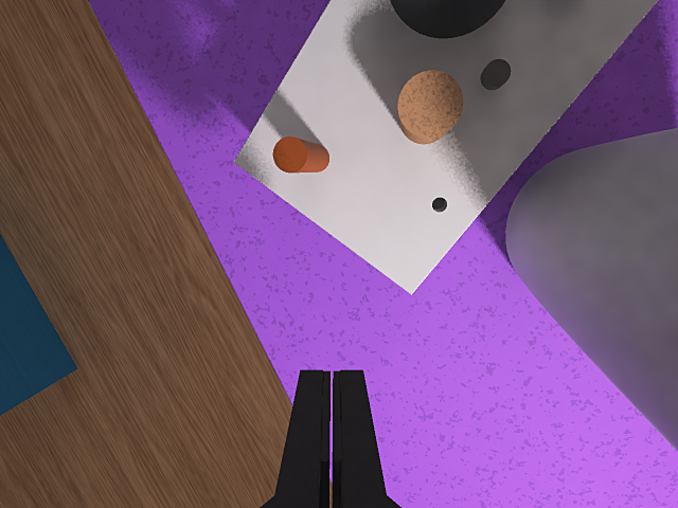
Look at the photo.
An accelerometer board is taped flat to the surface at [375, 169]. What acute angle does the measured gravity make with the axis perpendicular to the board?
approximately 0 degrees
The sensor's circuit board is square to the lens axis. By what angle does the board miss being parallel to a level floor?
approximately 16 degrees
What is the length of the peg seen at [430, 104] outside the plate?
approximately 3.7cm
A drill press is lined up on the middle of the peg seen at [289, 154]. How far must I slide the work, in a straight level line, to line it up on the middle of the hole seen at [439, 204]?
approximately 6.3cm
